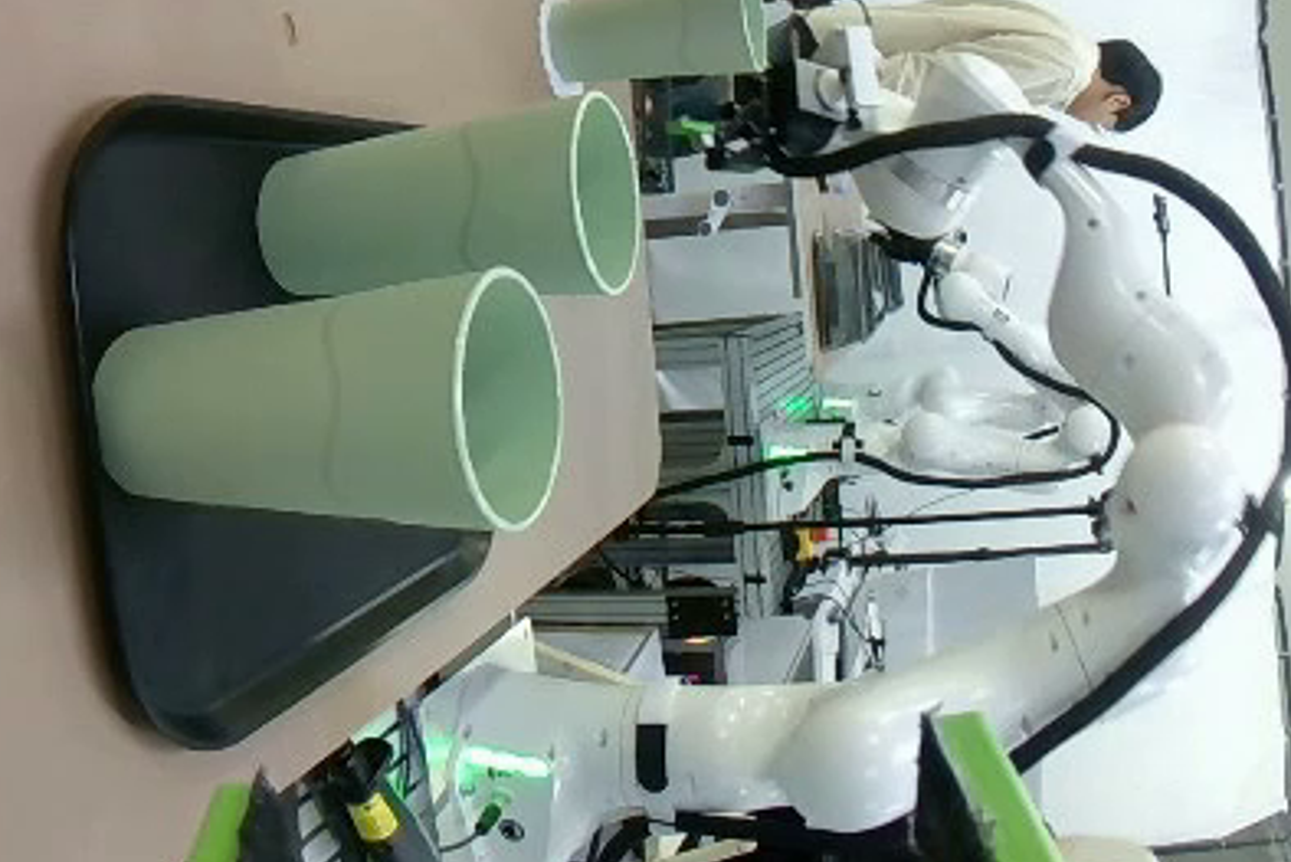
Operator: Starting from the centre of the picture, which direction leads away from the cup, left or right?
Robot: Right.
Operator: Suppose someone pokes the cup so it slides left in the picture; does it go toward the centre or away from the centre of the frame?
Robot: Away from the centre.
